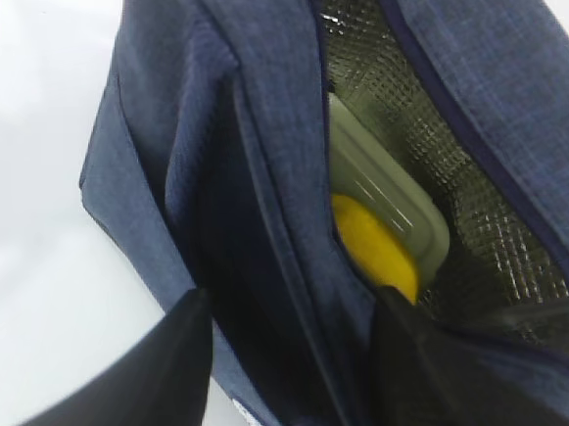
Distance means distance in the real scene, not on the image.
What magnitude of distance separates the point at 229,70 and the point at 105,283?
162 mm

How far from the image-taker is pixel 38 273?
218 millimetres

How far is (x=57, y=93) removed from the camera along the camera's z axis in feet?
0.812

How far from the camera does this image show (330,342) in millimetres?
105

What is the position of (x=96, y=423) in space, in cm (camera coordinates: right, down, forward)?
(-2.5, 2.8, 6.5)

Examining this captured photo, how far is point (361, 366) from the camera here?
111 mm

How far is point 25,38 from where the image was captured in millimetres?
253

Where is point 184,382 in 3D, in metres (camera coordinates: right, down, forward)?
(-0.018, 0.031, 0.090)

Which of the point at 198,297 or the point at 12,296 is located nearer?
the point at 198,297

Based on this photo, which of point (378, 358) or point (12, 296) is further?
point (12, 296)

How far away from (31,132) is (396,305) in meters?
0.207

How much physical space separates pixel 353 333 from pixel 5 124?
21.0 centimetres

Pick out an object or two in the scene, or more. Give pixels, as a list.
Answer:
- yellow lemon (374, 250)
- lunch box (380, 167)

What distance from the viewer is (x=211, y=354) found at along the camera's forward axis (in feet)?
0.373

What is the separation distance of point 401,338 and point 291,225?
0.030 m

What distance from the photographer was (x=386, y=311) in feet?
0.340

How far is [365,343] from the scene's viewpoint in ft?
0.367
